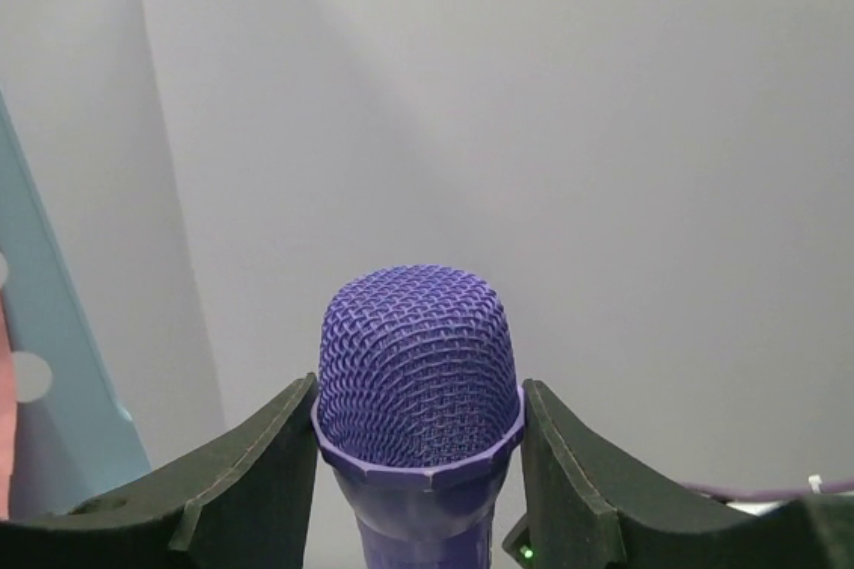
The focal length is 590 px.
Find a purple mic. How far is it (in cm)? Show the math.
Pixel: (417, 414)
Edge pixels: (334, 470), (506, 470)
Span in pixels = 506 - 334 = 172 px
Actual span ≈ 3.8 cm
Distance from the camera = focal length * actual span / span in pixels = 590 * 3.8 / 172 = 13.0 cm
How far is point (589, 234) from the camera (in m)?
0.654
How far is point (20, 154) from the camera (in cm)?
21.5
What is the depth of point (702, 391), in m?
0.659
